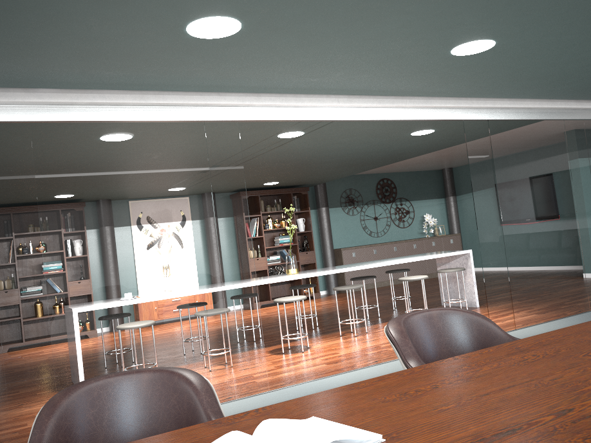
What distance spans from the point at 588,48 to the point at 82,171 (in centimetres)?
319

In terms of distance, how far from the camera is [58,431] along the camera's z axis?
4.15ft

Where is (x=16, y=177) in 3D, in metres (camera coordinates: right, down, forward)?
(-1.53, -0.24, 3.11)

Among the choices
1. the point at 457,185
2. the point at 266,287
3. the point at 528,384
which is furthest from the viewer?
the point at 457,185

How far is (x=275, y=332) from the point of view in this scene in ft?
22.3

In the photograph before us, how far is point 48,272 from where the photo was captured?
3.15m

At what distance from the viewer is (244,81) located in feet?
11.3

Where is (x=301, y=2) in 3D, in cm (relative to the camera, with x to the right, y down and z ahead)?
(3, -92, 239)

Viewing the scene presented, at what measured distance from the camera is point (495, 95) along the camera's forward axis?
4662mm

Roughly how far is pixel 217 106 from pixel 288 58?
2.49 feet

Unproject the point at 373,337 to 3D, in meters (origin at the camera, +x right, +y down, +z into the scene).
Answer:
(0.78, 1.16, 5.73)

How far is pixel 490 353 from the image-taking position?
1424mm

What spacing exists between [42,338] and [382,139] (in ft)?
13.6

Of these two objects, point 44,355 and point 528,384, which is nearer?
point 528,384

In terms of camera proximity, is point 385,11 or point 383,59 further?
point 383,59

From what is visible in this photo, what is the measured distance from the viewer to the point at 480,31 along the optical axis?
304 centimetres

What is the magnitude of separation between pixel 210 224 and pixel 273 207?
20.7 ft

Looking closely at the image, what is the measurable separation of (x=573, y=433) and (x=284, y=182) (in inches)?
341

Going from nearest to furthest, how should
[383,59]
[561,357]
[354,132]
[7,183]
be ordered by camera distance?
[561,357], [7,183], [383,59], [354,132]

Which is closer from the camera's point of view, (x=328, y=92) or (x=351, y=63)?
(x=351, y=63)

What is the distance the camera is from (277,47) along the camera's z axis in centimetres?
291

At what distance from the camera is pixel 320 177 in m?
9.24

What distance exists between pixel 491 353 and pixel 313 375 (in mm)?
3115
